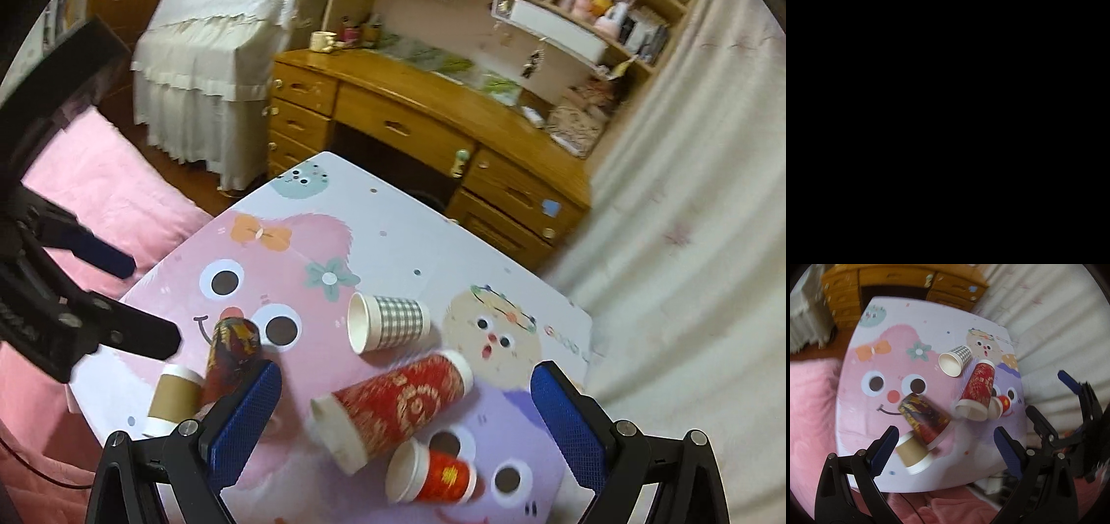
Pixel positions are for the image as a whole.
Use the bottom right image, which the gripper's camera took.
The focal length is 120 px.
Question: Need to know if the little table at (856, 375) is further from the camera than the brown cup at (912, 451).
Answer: yep

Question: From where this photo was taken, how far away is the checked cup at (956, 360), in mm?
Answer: approx. 337 millimeters

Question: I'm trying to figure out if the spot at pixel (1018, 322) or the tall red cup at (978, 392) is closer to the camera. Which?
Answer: the tall red cup at (978, 392)

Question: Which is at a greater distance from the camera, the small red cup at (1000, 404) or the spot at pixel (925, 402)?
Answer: the small red cup at (1000, 404)

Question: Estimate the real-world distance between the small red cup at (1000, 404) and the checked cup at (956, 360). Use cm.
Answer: approx. 18.4 centimeters

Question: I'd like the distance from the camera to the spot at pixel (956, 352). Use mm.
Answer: approx. 336 millimeters

